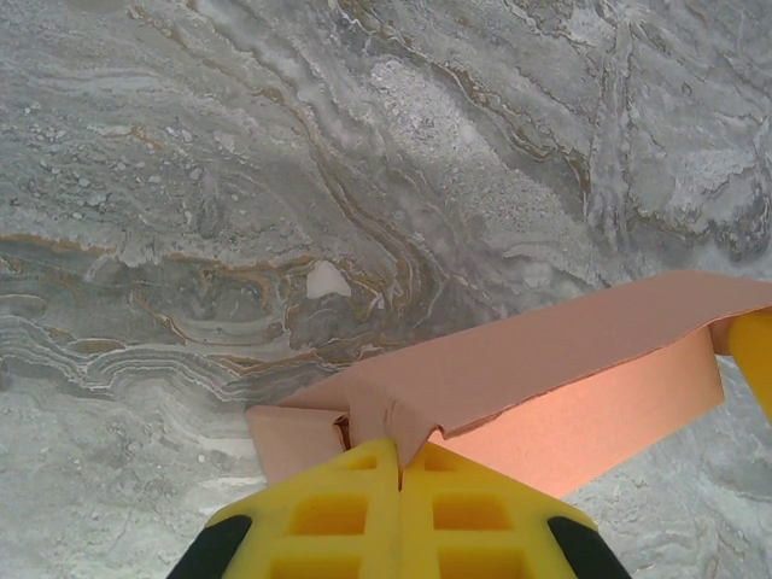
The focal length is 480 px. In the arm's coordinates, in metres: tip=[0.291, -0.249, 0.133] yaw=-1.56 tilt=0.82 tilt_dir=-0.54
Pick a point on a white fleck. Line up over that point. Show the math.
White fleck: at (326, 280)
Where the gripper would land: (269, 435)
Gap right in the image ≈ 0.027 m
Gap up in the image ≈ 0.067 m
Image right, in the arm's axes = (cos(yaw), sin(yaw)) = (cos(-1.56), sin(-1.56)) = (0.011, -1.000)
Image up, in the arm's axes = (-sin(yaw), cos(yaw)) = (1.000, 0.011)
Move = gap right × image right + gap up × image up = 0.027 × (0.011, -1.000) + 0.067 × (1.000, 0.011) = (0.067, -0.026) m
New position = tip + move = (0.291, -0.249) + (0.067, -0.026) = (0.358, -0.275) m
Length of the move = √(0.067² + (-0.026)²) = 0.072 m
Lined up already (within 0.02 m)? 0.072 ≥ 0.02, so no
